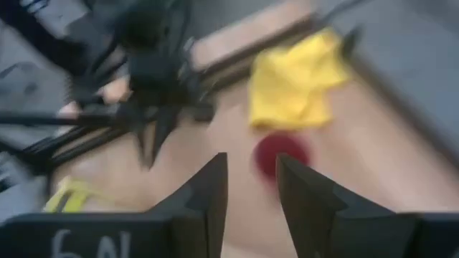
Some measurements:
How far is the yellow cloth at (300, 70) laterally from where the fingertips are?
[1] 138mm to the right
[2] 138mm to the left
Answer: 1
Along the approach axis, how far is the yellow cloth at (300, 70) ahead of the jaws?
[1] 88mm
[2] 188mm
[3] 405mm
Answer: 3
